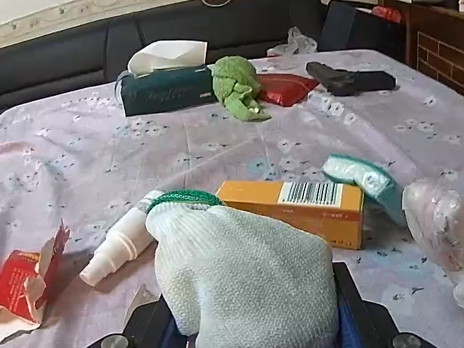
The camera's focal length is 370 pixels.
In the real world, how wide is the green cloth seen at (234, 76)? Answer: 6.6 cm
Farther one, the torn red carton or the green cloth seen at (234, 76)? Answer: the green cloth
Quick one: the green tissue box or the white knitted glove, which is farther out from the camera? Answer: the green tissue box
